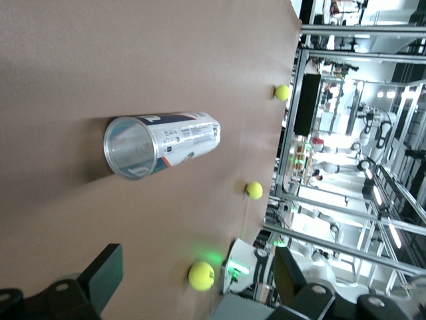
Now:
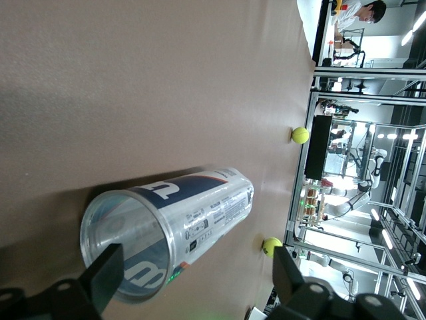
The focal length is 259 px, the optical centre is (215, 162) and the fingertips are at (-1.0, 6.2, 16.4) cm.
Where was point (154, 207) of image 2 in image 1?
[144, 124]
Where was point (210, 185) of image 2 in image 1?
[183, 119]
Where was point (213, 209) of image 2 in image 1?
[184, 132]
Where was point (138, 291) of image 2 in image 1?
[134, 176]
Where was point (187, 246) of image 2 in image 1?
[165, 148]
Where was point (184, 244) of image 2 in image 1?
[163, 146]
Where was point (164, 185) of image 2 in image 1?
[151, 116]
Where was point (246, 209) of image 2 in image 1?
[212, 139]
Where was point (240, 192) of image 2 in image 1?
[206, 126]
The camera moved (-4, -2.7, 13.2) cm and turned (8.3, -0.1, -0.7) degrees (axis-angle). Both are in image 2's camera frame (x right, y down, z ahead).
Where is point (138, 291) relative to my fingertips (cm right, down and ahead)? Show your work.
Same point in image 1: (134, 176)
Lens distortion: small
Without the rotation = (134, 176) rotated by (-8.3, 0.1, 0.7) degrees = (133, 213)
Shift in y = 213 − 291 = -78 px
Pixels from centre = 213 − 162 = 51 px
Depth = (focal length × move down − pixels from centre × move ahead) ÷ shift = (259 × (-2.7) − 51 × 13.2) ÷ (-78) = (-699.3 − 673.2) ÷ (-78) = -1372.5 ÷ (-78) = 17.6 cm
Right of the camera = (x − centre x) × depth ÷ focal length = (138 − 215) × 17.6 ÷ 259 = -5.2 cm
Down from the camera = (y − centre y) × depth ÷ focal length = (291 − 162) × 17.6 ÷ 259 = 8.8 cm
Offset = (right, down, depth) − fingertips = (-5.2, 8.8, 17.6) − (-1.0, 6.2, 16.4) = (-4.2, 2.6, 1.2) cm
Would closing now pinch that exact spot? no
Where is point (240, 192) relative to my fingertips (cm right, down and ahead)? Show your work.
Same point in image 1: (206, 126)
Lens distortion: small
Without the rotation = (206, 126) rotated by (-8.3, 0.1, 0.7) degrees = (207, 164)
Shift in x = 207 − 240 = -33 px
Pixels from centre = 207 − 215 = -8 px
Depth = (focal length × move right − pixels from centre × move ahead) ÷ shift = (259 × (-4) − (-8) × 13.2) ÷ (-33) = (-1036 − (-105.6)) ÷ (-33) = -930.4 ÷ (-33) = 28.2 cm
Right of the camera = (x − centre x) × depth ÷ focal length = (240 − 215) × 28.2 ÷ 259 = 2.7 cm
Down from the camera = (y − centre y) × depth ÷ focal length = (192 − 162) × 28.2 ÷ 259 = 3.3 cm
Offset = (right, down, depth) − fingertips = (2.7, 3.3, 28.2) − (-1.0, 6.2, 16.4) = (3.7, -2.9, 11.8) cm
Would closing now pinch that exact spot? no
